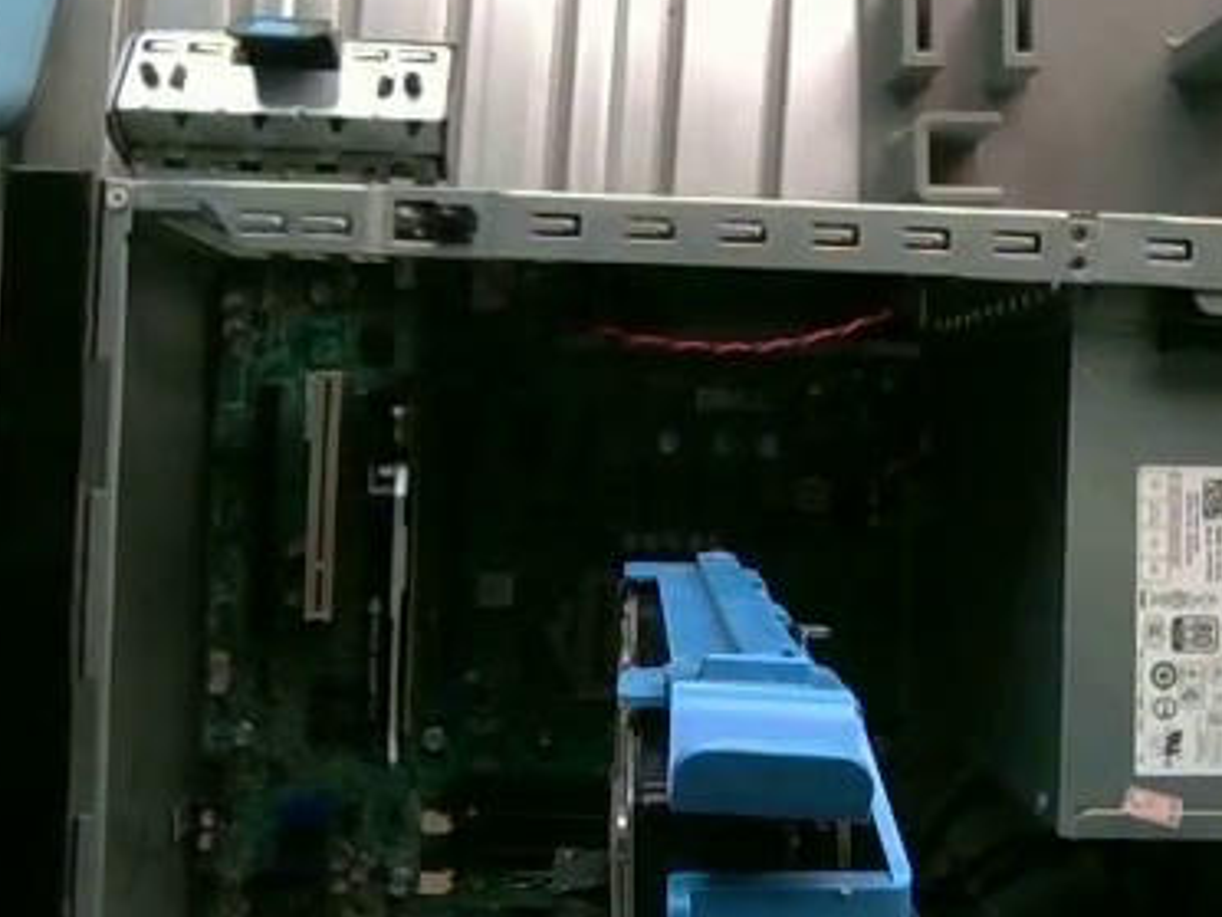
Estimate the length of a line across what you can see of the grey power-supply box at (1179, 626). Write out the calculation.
True size ≈ 13.0 cm
Opposite edges: (1163, 837), (1203, 319)
Apparent size = √((1203 - 1163)² + (837 - 319)²) = 520 px
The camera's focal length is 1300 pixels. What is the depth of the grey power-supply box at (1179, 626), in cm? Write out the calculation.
Depth = focal length × true size / apparent size = 1300 × 13.0 / 520 = 32.5 cm
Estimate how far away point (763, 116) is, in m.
0.482
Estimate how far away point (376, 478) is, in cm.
39.1
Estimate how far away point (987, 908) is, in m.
0.469
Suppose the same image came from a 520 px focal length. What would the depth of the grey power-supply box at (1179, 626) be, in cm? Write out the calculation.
Depth = focal length × true size / apparent size = 520 × 13.0 / 520 = 13.0 cm
